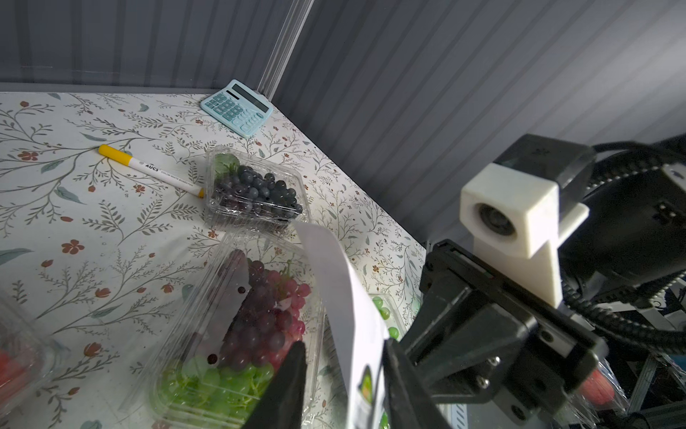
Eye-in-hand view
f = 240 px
**Question:** For alignment with the yellow-capped marker seen at (149, 168), what lateral step should the arm take?
**Answer:** Around 11.4 inches to the left.

**Question:** How far is the yellow-capped marker seen at (149, 168) from me, looking through this camera?
**Answer:** About 14.1 inches from the camera.

